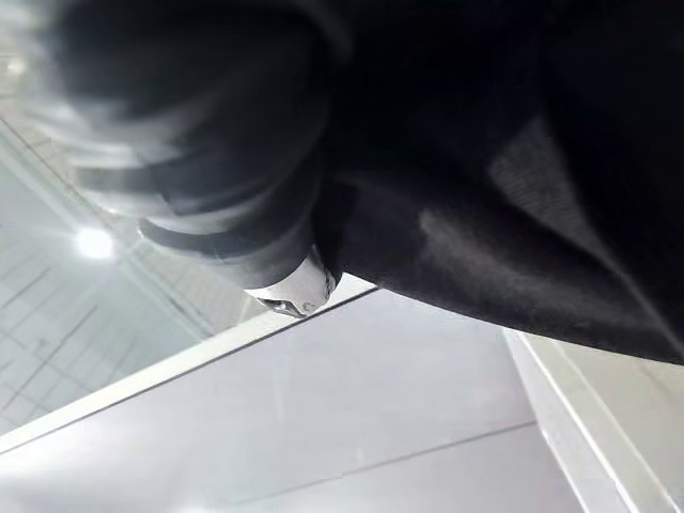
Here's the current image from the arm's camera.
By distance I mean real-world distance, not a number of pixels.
range the spot at pixel column 532, row 182 to the spot at pixel column 499, row 219: 1.3cm.
the spot at pixel column 579, row 320 depth: 9.5cm.
the spot at pixel column 91, row 180 distance from the spot at pixel column 331, row 126: 6.3cm.
far object the spot at pixel column 499, row 219 vs the spot at pixel column 91, row 180: The spot at pixel column 499, row 219.
distance from camera to the spot at pixel column 653, row 29: 8.4cm.
the spot at pixel column 282, row 167 depth: 7.1cm.
distance from camera to the spot at pixel column 532, row 182: 8.8cm.
